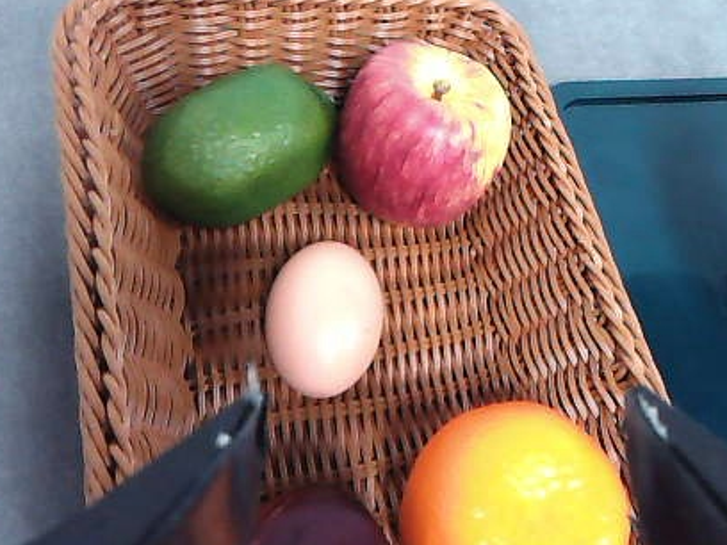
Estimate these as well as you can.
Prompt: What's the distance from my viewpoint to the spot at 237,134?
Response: 30.7 cm.

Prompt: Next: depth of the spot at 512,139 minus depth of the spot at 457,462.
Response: 8.9 cm.

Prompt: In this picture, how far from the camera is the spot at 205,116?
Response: 30.6 cm.

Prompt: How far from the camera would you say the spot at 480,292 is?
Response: 36.1 cm.

